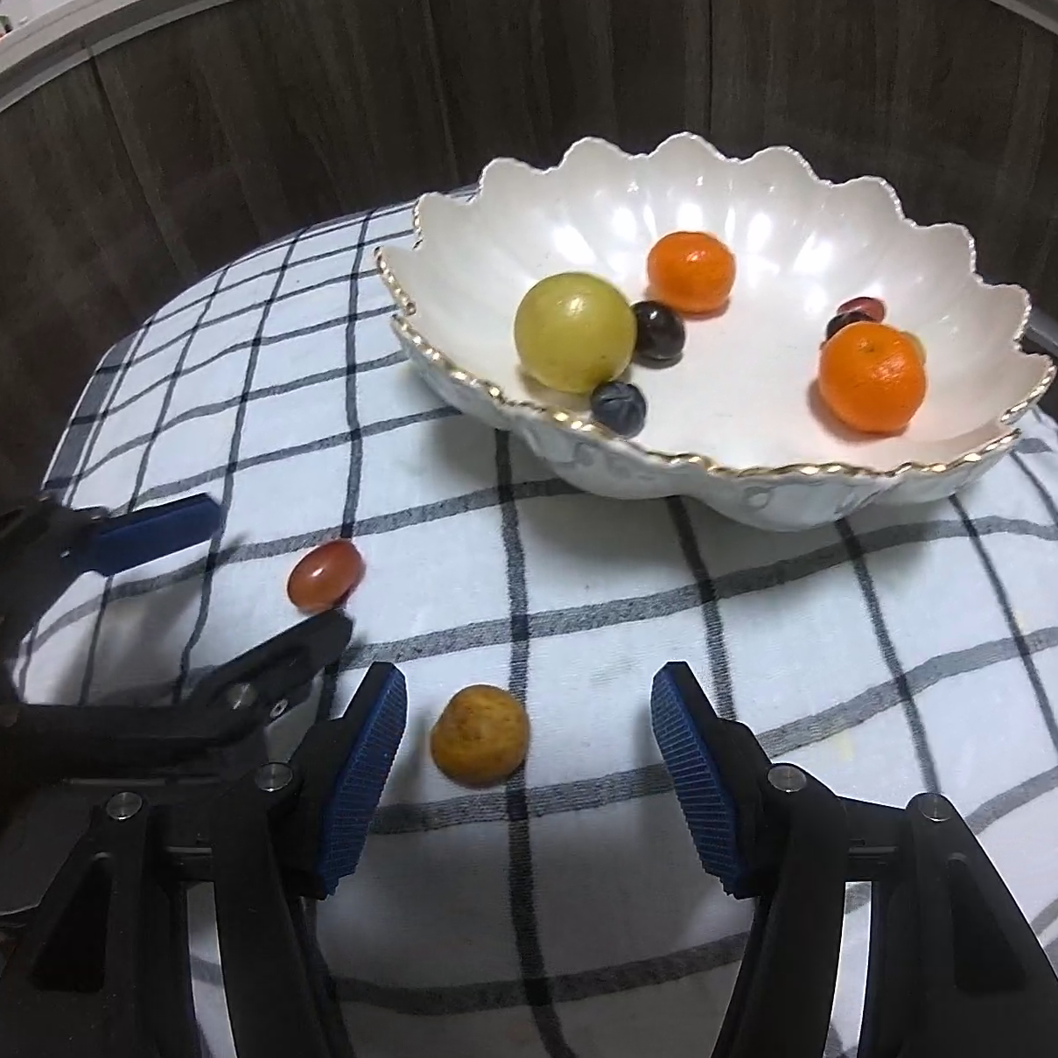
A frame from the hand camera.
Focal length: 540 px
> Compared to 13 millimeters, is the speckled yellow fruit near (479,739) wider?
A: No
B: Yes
B
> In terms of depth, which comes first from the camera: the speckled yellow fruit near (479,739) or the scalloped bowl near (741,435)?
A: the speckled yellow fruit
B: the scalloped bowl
A
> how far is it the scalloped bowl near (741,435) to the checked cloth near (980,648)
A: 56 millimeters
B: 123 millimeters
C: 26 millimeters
B
